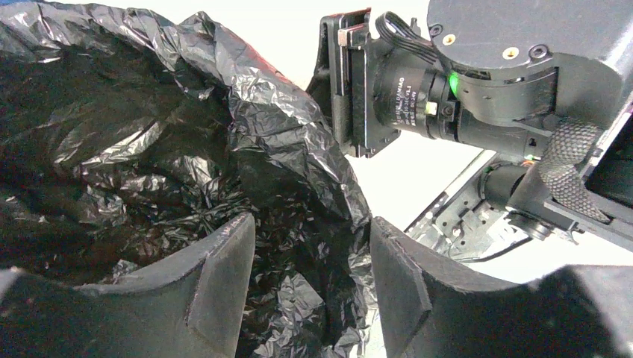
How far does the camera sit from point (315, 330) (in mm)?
190

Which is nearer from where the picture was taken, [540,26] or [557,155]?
[540,26]

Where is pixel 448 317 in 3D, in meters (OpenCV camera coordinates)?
(0.025, 0.026, 0.060)

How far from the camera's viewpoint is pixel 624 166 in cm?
14.2

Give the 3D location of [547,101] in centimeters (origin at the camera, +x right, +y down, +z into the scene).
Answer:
(9.3, -3.2, 12.8)

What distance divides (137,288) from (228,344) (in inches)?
2.24

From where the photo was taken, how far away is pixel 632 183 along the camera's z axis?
0.451 feet

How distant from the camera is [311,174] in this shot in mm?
158

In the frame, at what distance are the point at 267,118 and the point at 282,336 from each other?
0.447 ft

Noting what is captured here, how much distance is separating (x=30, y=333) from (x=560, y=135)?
0.581ft

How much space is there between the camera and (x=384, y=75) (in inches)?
8.21

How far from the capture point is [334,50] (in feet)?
0.68

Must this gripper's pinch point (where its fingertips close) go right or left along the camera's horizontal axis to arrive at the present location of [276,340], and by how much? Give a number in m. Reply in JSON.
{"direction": "left", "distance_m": 0.023}

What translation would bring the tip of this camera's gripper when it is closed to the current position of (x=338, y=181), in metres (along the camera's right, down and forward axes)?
(0.013, -0.018, 0.003)

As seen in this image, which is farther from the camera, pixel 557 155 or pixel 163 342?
pixel 557 155

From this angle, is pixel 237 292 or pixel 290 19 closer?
pixel 237 292

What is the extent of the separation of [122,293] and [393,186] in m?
0.41

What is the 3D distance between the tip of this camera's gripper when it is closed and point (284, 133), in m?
0.04

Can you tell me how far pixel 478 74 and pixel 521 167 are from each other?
1.119ft

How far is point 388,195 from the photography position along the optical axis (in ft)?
1.42

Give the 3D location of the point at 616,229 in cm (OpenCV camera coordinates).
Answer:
(13.3, 2.1, 14.2)

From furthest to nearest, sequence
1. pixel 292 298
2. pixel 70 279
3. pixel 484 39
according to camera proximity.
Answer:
1. pixel 70 279
2. pixel 292 298
3. pixel 484 39

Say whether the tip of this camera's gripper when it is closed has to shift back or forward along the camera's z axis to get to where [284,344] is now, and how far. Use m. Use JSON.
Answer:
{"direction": "forward", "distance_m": 0.050}

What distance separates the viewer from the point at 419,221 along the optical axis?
1.454 feet

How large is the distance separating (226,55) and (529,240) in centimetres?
45.2

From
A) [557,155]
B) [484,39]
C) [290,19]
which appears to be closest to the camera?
[484,39]

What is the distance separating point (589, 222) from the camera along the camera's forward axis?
0.483 feet
